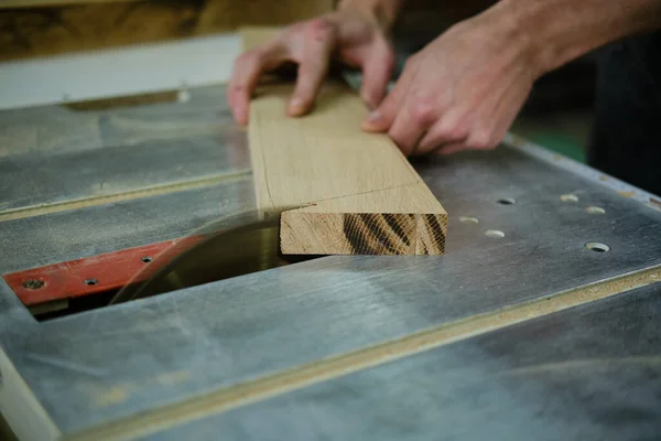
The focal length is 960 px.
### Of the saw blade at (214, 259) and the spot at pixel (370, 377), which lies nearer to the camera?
the spot at pixel (370, 377)

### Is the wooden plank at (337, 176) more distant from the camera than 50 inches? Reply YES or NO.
NO

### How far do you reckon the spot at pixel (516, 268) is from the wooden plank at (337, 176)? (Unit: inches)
5.8 inches

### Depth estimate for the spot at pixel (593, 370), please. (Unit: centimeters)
57.1 centimeters

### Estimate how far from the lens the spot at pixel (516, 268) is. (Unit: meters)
0.647 meters

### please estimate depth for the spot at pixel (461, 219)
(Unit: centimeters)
70.9 centimeters

